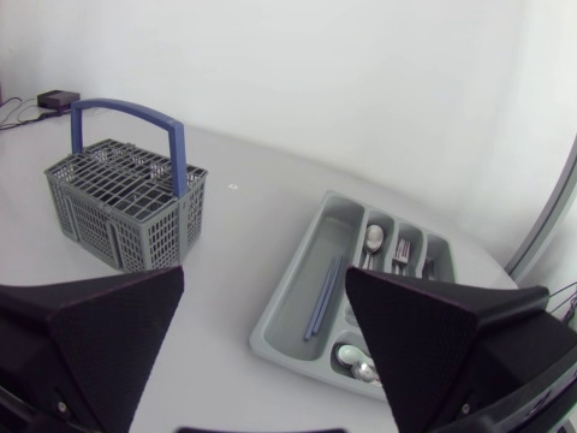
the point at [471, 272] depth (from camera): 52.4 centimeters
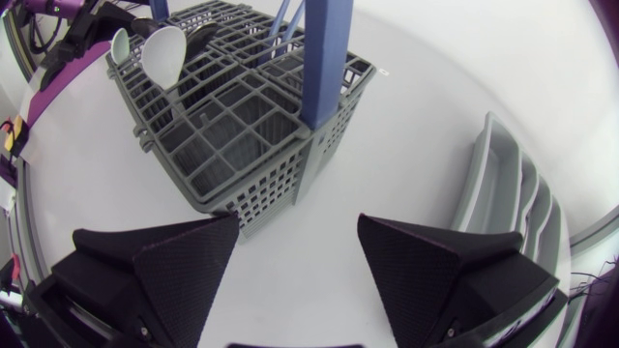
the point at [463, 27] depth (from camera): 35.9 centimeters
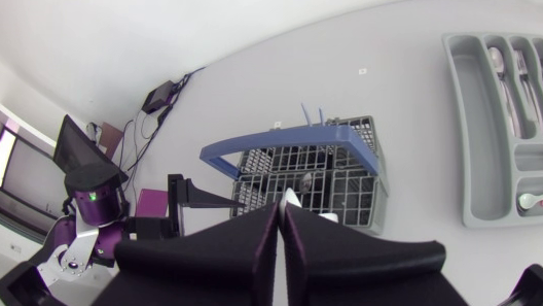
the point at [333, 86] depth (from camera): 50.5 centimeters
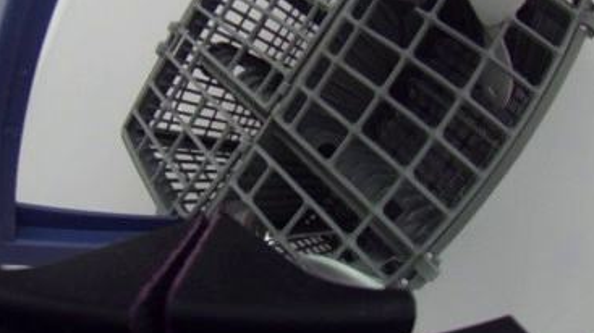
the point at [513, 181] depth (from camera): 19.0 centimeters
